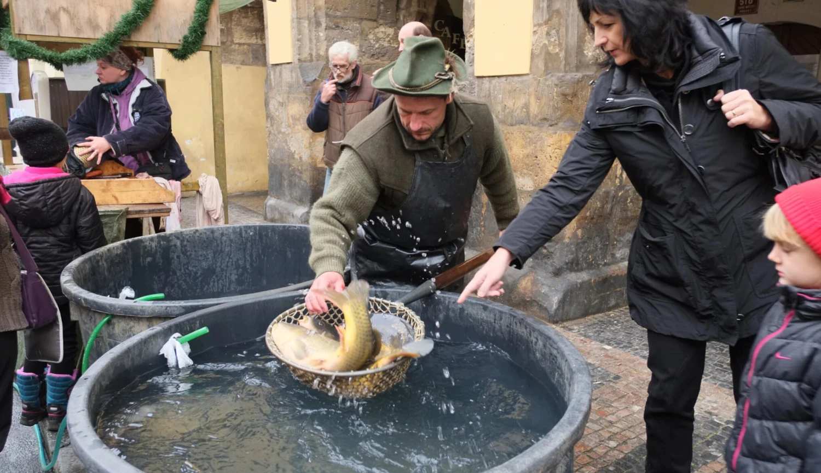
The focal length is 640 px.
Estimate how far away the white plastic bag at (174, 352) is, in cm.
238.7
